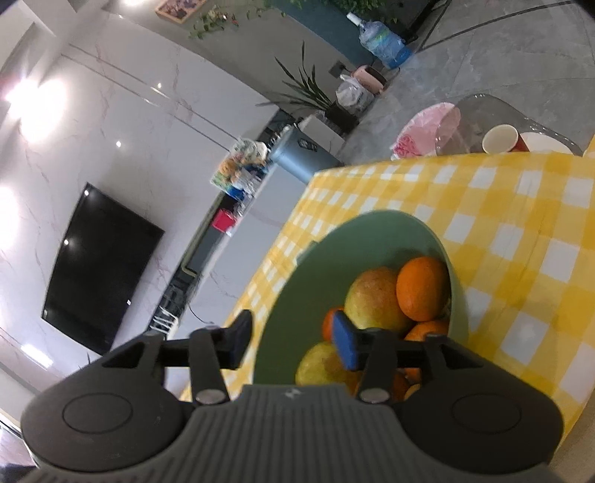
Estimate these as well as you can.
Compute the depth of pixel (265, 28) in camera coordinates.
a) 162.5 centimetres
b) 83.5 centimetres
a)

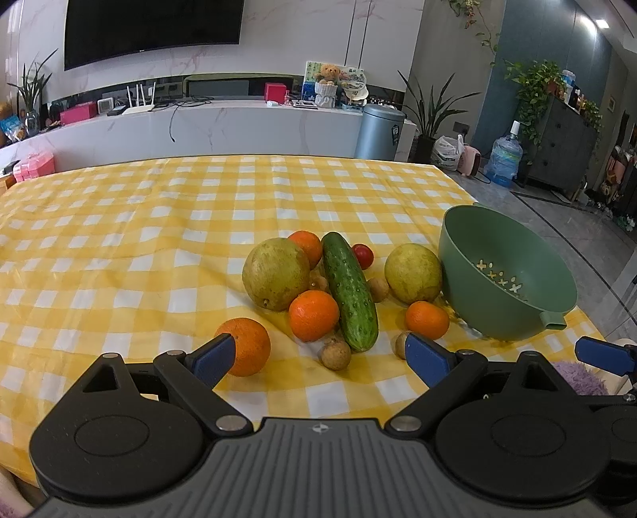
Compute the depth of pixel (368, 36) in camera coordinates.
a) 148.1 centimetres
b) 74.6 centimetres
a)

